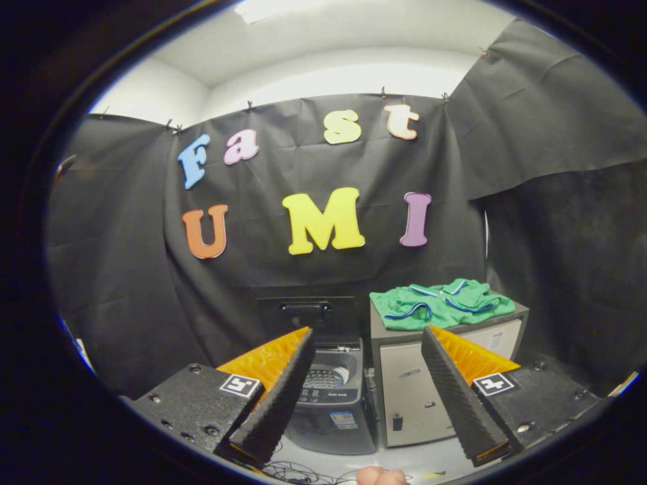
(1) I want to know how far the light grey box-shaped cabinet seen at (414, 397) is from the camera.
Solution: 401 mm
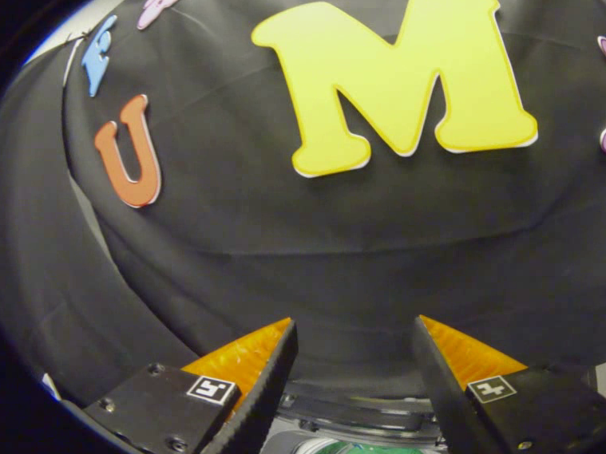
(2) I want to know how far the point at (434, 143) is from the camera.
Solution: 298 mm
